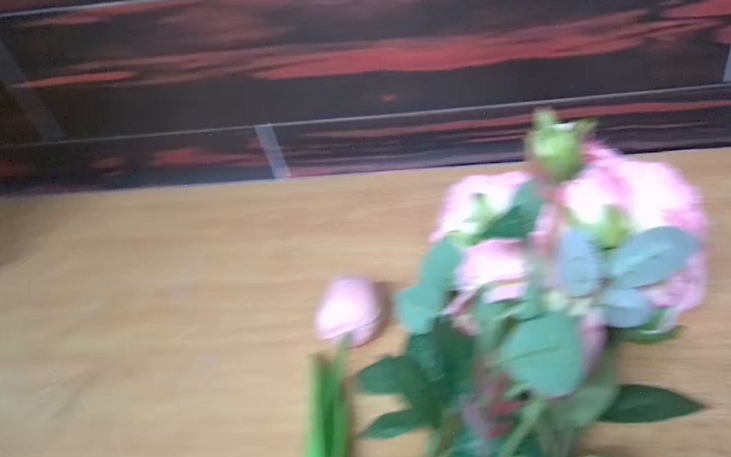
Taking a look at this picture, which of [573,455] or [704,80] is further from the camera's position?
[704,80]

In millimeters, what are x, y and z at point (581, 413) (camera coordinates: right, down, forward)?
(93, 74, 179)

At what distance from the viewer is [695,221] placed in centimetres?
17.1

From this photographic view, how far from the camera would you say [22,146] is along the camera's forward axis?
58.4 centimetres

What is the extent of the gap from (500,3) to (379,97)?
0.139 meters

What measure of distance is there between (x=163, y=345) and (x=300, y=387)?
0.111 m

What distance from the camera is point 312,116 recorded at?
496 millimetres

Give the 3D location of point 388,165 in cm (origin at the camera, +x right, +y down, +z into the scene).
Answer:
(2.9, -6.1, 50.1)

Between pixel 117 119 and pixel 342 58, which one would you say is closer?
pixel 342 58

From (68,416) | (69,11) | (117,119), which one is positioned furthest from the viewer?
(117,119)

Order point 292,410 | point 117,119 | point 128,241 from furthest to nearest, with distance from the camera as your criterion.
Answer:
point 117,119, point 128,241, point 292,410

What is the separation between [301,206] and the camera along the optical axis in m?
0.448

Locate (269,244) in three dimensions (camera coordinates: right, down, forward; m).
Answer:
(-0.074, 0.014, 0.407)

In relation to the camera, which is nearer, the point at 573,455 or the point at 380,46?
the point at 573,455

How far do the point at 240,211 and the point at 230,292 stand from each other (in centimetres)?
11.7

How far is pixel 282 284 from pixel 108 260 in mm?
169

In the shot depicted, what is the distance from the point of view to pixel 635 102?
397 mm

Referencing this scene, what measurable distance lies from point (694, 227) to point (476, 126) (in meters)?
0.298

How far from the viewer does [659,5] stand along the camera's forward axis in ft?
1.164

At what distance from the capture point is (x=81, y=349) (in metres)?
0.351

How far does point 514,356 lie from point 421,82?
326mm

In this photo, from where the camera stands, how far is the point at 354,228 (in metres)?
0.396

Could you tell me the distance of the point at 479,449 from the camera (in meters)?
0.166
